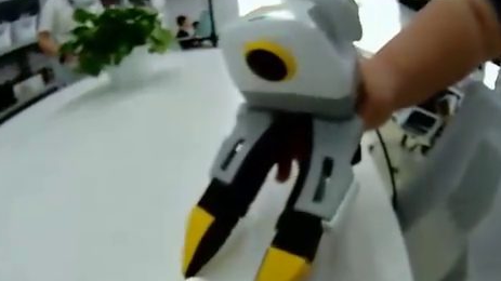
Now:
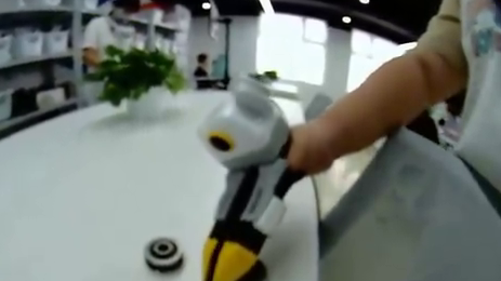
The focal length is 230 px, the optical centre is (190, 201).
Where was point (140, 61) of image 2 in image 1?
[117, 19]
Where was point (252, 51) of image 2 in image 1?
[234, 7]
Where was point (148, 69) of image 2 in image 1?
[129, 27]
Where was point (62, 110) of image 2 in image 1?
[40, 97]
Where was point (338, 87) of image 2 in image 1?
hidden
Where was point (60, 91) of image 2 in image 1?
[37, 78]
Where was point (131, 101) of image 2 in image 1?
[112, 68]
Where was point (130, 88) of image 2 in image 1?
[109, 52]
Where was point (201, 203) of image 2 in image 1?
hidden
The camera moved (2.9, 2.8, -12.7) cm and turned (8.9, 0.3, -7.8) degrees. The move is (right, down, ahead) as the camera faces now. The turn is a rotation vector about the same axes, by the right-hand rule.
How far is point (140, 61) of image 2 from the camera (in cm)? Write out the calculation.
Match in image 1: (117, 19)
Lens distortion: too large to triangulate
Estimated depth ≈ 68.4 cm
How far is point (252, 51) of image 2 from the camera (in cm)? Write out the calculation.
Match in image 1: (234, 7)
Lens distortion: too large to triangulate
Estimated depth ≈ 404.3 cm
